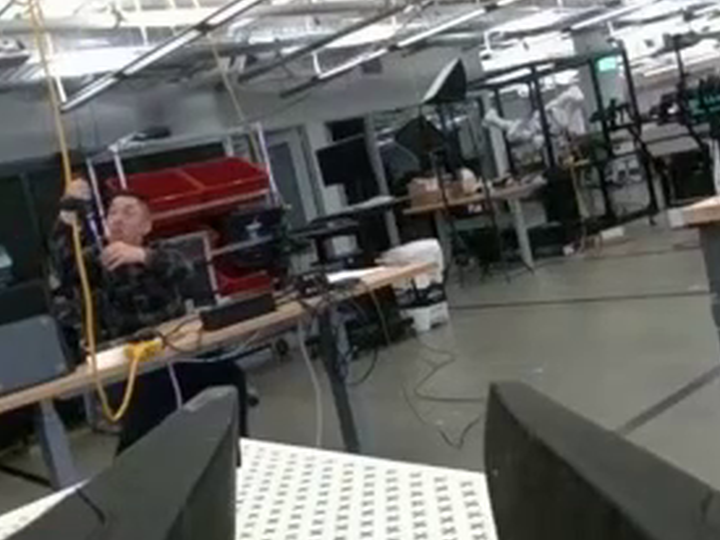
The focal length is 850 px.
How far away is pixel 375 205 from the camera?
5.287 metres

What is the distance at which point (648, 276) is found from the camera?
5.496 meters

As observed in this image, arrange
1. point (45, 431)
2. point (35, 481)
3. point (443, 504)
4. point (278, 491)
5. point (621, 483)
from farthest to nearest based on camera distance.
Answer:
point (35, 481), point (45, 431), point (278, 491), point (443, 504), point (621, 483)

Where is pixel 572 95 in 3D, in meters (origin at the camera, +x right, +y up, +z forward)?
(1.373, 1.145, 5.747)

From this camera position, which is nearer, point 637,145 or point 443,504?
point 443,504

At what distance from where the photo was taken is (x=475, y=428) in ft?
11.645

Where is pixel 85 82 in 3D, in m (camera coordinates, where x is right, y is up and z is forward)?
(-1.678, 1.139, 5.017)

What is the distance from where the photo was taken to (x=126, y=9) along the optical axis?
497.7cm

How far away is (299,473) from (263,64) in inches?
200.30

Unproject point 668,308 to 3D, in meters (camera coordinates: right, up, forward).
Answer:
(1.660, -0.207, 4.794)

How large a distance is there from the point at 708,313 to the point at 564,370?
37.78 inches

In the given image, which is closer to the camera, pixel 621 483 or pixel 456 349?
pixel 621 483

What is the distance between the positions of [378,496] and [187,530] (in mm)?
333

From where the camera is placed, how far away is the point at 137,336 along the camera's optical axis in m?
2.732

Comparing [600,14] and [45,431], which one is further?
[600,14]

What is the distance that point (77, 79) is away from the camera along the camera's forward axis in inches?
196.45

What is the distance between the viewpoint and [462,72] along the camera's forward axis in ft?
18.419

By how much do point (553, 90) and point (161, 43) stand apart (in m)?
2.567

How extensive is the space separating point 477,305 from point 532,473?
5673 mm

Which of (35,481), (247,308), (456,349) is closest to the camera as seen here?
(247,308)

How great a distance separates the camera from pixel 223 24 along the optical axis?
203.64 inches

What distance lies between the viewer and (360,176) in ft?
17.911

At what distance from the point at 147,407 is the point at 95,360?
1.212 feet
